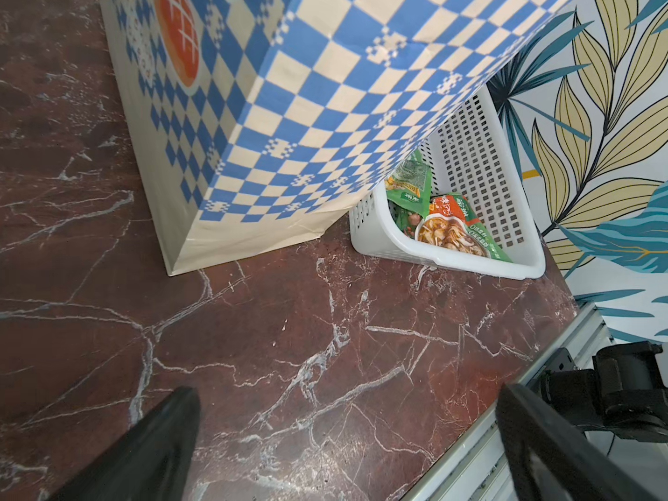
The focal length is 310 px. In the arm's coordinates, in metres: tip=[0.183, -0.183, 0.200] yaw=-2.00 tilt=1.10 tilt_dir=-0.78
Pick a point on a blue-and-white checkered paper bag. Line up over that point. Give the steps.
Blue-and-white checkered paper bag: pixel (297, 56)
Spot straight below the gripper: (203, 406)
Offset right in the picture ≈ -0.039 m (as if seen from straight overhead; perspective puts the point's pixel right of the landing spot)
Offset up in the picture ≈ 0.088 m
Picture right, in the arm's axes = (cos(yaw), sin(yaw)) = (cos(-2.00), sin(-2.00)) = (-0.416, -0.909)
Picture up, in the arm's axes = (-sin(yaw), cos(yaw)) = (0.909, -0.416)
Move = offset right · picture right + offset up · picture up = -0.039 · (-0.416, -0.909) + 0.088 · (0.909, -0.416) = (0.096, -0.001) m
Target = tip + move = (0.183, -0.183) + (0.096, -0.001) = (0.279, -0.184) m
Length of the move = √(0.096² + (-0.001)²) = 0.096 m
Lined up already (within 0.02 m)? 0.096 ≥ 0.02, so no
